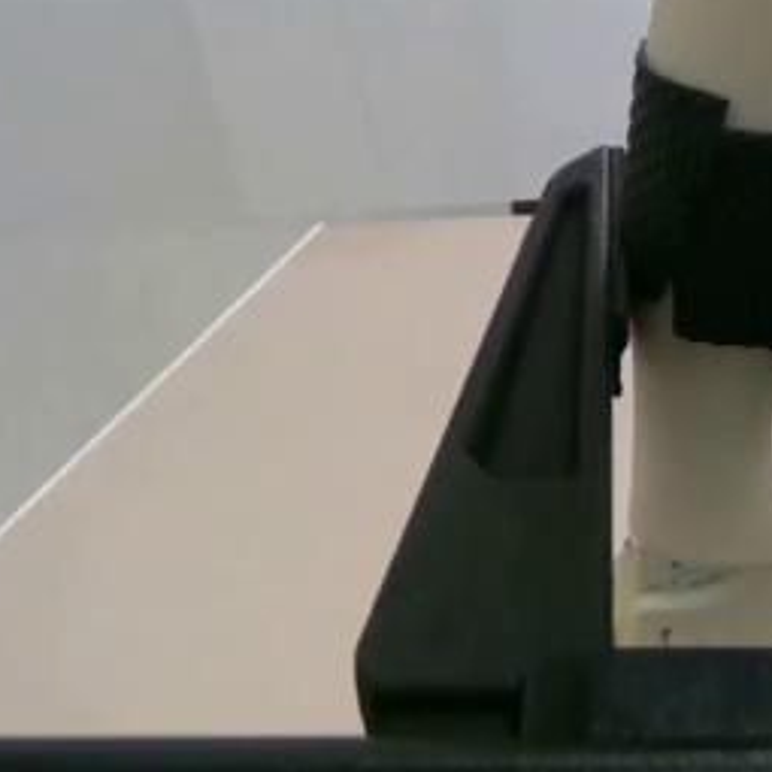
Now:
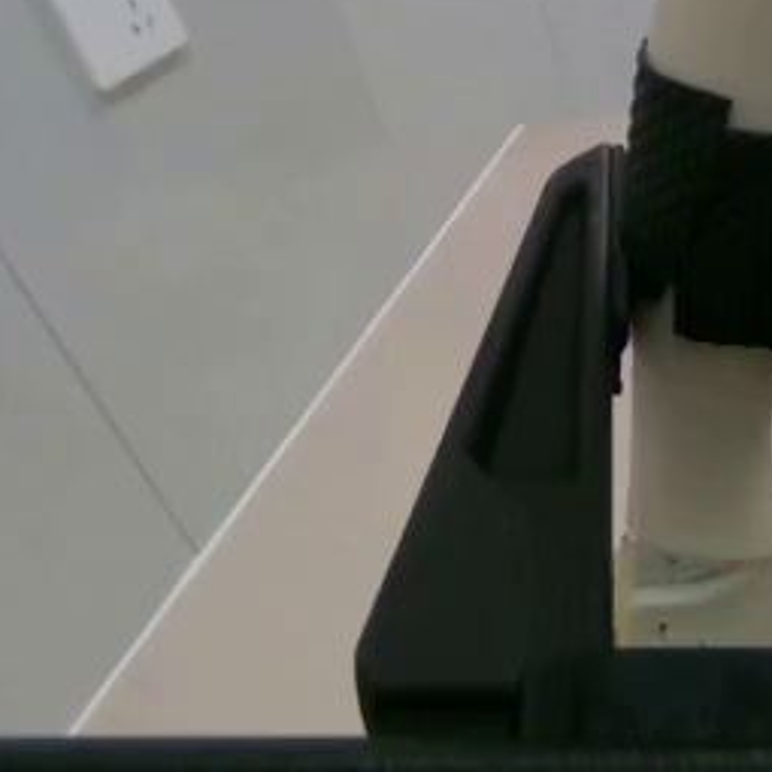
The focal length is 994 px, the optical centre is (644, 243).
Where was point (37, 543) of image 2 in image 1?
out of view
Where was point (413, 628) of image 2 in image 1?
on the gripper
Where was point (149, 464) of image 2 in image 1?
out of view
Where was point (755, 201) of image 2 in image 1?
on the gripper
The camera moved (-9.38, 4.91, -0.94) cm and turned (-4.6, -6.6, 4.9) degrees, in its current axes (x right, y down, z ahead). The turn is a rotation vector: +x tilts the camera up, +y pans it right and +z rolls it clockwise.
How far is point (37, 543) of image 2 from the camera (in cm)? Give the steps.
In image 1: out of view, so can't triangulate
Depth ~ 53.4 cm
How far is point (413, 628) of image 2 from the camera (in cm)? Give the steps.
In image 1: it moves with the camera, so can't triangulate
Depth ~ 6.8 cm
